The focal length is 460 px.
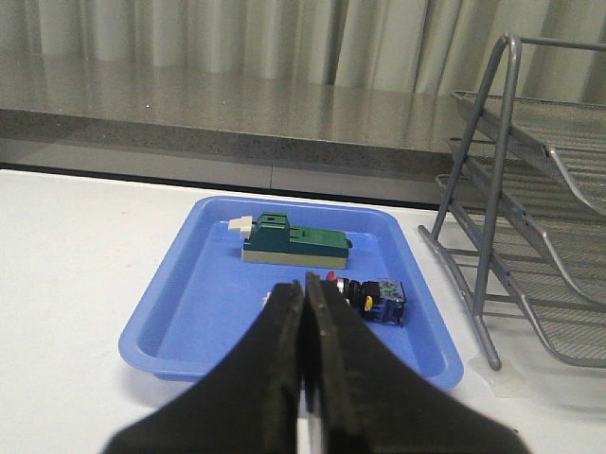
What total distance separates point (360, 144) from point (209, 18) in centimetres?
73.5

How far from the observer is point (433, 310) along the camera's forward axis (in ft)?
1.40

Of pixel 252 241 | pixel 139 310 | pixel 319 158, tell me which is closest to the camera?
pixel 139 310

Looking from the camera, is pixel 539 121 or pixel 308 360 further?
pixel 539 121

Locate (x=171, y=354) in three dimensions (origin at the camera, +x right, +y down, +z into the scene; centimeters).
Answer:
(-10.7, 12.0, 37.9)

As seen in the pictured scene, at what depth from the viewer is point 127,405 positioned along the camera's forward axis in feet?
1.09

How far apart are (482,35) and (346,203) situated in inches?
31.45

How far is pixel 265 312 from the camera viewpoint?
0.10 m

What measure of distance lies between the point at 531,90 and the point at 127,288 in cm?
122.5

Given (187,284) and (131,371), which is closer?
(131,371)

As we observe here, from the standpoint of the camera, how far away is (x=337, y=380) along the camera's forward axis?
70 mm

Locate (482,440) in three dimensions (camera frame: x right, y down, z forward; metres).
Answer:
(0.022, 0.028, 0.057)

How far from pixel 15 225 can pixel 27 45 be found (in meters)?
0.88

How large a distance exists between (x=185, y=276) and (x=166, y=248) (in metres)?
0.09

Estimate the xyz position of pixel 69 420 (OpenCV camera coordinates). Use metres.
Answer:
(-0.158, 0.145, 0.316)

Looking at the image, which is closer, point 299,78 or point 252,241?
point 252,241

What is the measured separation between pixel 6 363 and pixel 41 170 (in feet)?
1.47

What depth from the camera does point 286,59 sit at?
1.28 metres

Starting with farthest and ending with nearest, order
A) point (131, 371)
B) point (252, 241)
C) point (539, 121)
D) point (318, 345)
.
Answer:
point (539, 121) → point (252, 241) → point (131, 371) → point (318, 345)

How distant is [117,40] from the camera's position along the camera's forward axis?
4.115 ft

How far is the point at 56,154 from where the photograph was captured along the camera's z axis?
716 mm

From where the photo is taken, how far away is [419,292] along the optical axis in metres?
0.45

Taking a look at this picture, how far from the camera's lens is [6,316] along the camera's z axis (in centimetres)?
40.9
